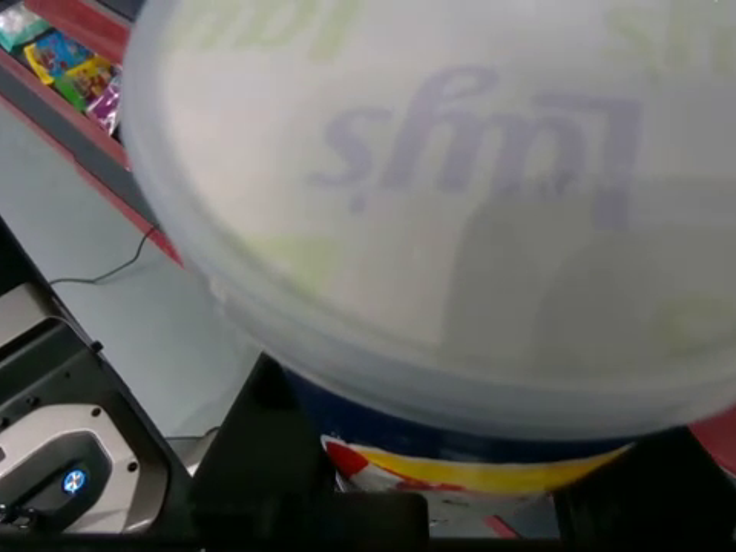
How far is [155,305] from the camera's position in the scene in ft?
4.551

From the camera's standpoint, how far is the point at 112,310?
1.415 meters

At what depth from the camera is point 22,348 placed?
0.445 meters

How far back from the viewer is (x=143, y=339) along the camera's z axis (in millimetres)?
1353

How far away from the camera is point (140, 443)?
1.469ft

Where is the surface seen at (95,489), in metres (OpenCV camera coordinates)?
(-0.225, 0.178, 0.428)

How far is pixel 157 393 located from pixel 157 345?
0.126m

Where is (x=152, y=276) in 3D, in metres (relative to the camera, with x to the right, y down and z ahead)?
(-0.597, 0.003, 1.429)

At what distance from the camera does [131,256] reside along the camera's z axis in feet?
4.807

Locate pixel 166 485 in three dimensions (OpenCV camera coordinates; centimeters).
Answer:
(-16.8, 17.5, 42.7)

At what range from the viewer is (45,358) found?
0.447 metres

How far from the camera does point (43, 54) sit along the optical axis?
42.97 inches

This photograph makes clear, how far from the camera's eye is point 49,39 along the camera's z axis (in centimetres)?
110.3

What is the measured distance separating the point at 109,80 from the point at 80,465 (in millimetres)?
833
